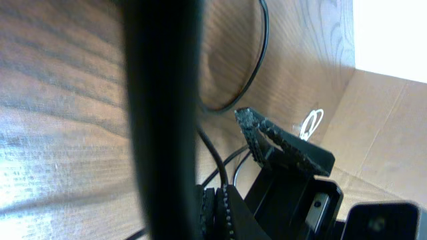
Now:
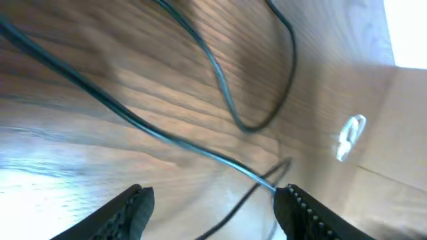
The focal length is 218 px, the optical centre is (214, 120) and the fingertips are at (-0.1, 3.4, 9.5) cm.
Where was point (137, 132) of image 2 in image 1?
[90, 101]
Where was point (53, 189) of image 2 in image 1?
out of view
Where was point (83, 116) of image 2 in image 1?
[23, 76]
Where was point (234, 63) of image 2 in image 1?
[206, 40]
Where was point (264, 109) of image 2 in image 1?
[230, 91]
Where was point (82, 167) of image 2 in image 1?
[18, 137]
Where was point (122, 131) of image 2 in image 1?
[72, 99]
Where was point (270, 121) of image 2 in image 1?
[232, 104]
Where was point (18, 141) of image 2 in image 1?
out of view
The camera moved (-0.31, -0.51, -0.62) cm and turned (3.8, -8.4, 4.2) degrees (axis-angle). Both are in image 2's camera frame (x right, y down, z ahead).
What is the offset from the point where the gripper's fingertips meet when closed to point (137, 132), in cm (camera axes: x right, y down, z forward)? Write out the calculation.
Match in image 1: (90, 101)
Lens distortion: small
With the camera's turn undone = (90, 101) rotated by (-3.8, 8.4, -4.2) degrees = (129, 124)
Parallax in x = 129 − 137 = -8 px, too small to triangulate
Depth by eye ≈ 14.2 cm
Right of the camera = (x − centre x) × depth / focal length = (137 − 214) × 14.2 / 218 = -5.0 cm
Down from the camera = (y − centre y) × depth / focal length = (132 − 120) × 14.2 / 218 = 0.8 cm
From the fingertips = (right, down, depth) − fingertips = (-5.0, 0.8, 14.2) − (-0.1, 3.4, 9.5) = (-4.9, -2.6, 4.7) cm
Between the fingers? no
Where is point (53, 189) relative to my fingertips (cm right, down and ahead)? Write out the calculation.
Match in image 1: out of view, so can't triangulate
Depth by eye ≈ 11.7 cm
Right of the camera ≈ -8.8 cm
Down from the camera ≈ 3.8 cm
From the fingertips = (right, down, depth) − fingertips = (-8.8, 3.8, 11.7) − (-0.1, 3.4, 9.5) = (-8.7, 0.4, 2.2) cm
Between the fingers? no
